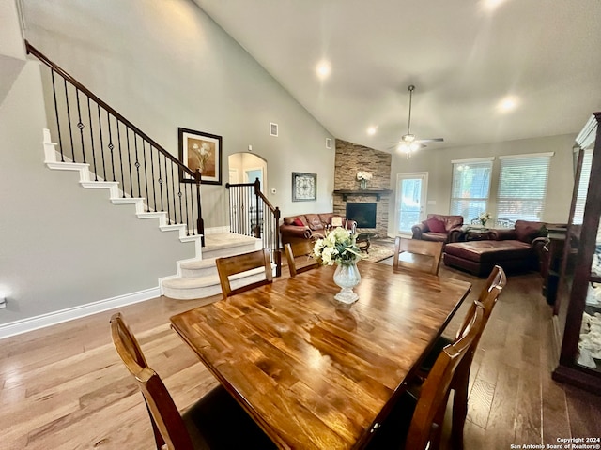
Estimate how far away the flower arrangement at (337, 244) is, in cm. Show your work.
Edge pixels: (312, 253), (362, 254)
Actual span ≈ 28.9 cm
Span in pixels = √((362 − 312)² + (254 − 253)²) = 50 px
Focal length ≈ 250 px
Depth = focal length × actual span ÷ span in pixels = 250 × 28.9 ÷ 50 = 144.5 cm
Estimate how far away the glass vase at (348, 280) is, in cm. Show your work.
Edge pixels: (346, 263), (348, 304)
Actual span ≈ 24.1 cm
Span in pixels = √((348 − 346)² + (304 − 263)²) = 41 px
Depth = focal length × actual span ÷ span in pixels = 250 × 24.1 ÷ 41 = 147.0 cm
